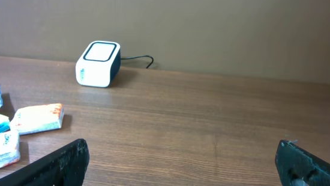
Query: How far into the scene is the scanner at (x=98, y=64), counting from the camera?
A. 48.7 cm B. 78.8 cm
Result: A
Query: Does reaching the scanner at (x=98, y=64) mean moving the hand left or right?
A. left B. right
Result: A
